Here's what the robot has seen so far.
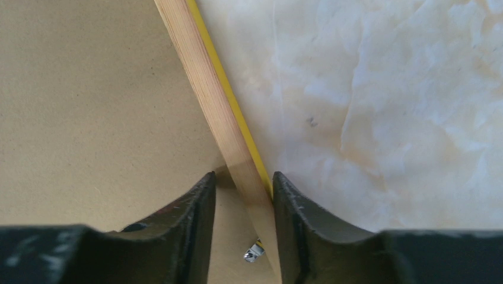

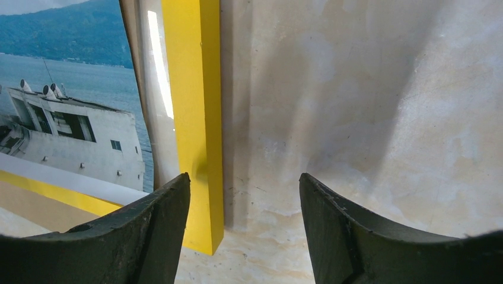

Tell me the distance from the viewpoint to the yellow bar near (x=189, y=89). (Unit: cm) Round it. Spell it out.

thirteen centimetres

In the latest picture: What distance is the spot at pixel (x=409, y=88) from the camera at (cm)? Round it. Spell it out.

twelve centimetres

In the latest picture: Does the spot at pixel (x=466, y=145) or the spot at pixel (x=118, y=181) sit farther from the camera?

the spot at pixel (x=118, y=181)

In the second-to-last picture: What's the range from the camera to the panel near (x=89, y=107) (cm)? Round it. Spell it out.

fifteen centimetres

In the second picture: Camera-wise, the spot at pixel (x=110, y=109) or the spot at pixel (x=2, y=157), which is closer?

the spot at pixel (x=110, y=109)

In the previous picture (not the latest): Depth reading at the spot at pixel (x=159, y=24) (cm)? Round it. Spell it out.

fourteen centimetres

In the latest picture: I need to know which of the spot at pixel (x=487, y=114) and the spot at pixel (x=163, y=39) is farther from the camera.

the spot at pixel (x=163, y=39)

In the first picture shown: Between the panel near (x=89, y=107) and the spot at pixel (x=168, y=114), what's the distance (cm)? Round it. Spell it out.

five centimetres

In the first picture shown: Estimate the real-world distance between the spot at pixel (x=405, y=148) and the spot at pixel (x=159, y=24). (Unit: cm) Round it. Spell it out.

fifteen centimetres

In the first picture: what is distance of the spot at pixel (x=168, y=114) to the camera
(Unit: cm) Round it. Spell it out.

fifteen centimetres

